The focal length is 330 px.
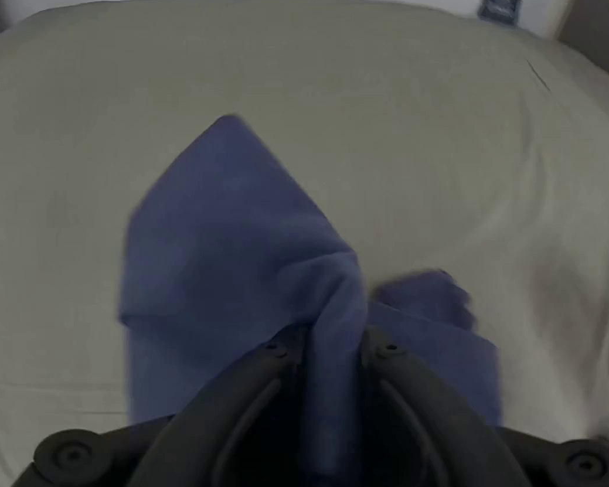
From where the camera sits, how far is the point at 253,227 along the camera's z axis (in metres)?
0.12

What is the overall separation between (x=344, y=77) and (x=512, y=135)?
280 mm

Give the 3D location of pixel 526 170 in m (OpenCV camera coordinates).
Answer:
(0.298, -0.089, 0.372)

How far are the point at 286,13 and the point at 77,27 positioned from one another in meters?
0.55

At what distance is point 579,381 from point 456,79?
0.52 metres

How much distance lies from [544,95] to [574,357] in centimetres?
55.8

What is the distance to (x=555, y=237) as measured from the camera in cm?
31.1

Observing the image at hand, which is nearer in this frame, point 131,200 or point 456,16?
point 131,200

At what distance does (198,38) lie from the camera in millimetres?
538

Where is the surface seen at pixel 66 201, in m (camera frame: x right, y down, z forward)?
(-0.256, -0.034, 0.299)

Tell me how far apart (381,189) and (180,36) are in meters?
0.52

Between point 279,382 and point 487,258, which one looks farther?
point 487,258

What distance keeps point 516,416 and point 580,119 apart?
60.1 cm

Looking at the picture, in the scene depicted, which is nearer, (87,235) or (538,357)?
(538,357)

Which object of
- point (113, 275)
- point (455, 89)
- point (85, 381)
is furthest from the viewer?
point (455, 89)

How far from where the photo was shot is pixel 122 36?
549mm

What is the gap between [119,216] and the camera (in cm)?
29.4

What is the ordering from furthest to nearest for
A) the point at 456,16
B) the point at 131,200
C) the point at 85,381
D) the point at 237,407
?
the point at 456,16
the point at 131,200
the point at 85,381
the point at 237,407

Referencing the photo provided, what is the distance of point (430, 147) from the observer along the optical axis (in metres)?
0.38

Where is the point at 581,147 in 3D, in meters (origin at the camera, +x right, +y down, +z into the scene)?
(0.477, -0.149, 0.421)

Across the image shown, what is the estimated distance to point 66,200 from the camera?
30.0cm

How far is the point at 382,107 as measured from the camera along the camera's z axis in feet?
1.40

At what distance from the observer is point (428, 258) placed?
29.0 centimetres
